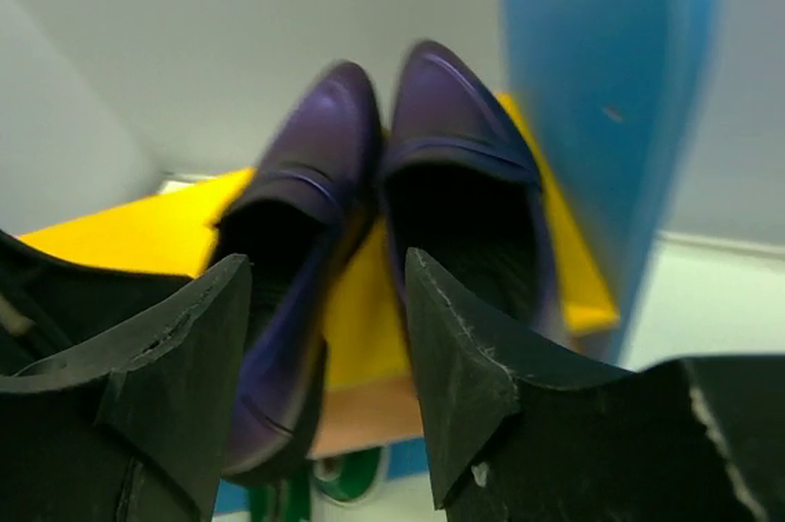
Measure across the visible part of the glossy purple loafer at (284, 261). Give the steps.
Real size ≈ 27.8 cm
Edges: (226, 477), (338, 64)
Apparent size = √((338 - 226)² + (477 - 64)²) = 428 px
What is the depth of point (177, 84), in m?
0.73
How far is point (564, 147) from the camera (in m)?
0.31
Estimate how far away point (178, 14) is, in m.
0.62
